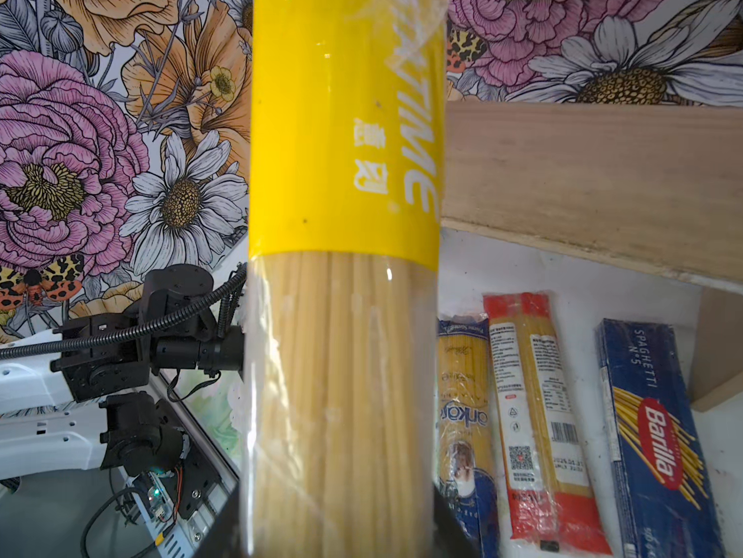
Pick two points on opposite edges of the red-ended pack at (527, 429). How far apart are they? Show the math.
True size ~ 8.3 cm
Endpoints: (501, 436), (574, 418)
Size in pixels = sqrt((574 - 501)**2 + (436 - 418)**2) = 75 px
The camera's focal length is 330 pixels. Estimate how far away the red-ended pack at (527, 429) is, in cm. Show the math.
Distance from the camera = focal length * true size / size in pixels = 330 * 8.3 / 75 = 36.5 cm
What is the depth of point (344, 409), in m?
0.06
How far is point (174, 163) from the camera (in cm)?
69.8
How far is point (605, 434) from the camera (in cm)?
38.9
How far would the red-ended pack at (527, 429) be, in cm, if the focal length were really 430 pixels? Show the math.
Distance from the camera = focal length * true size / size in pixels = 430 * 8.3 / 75 = 47.6 cm
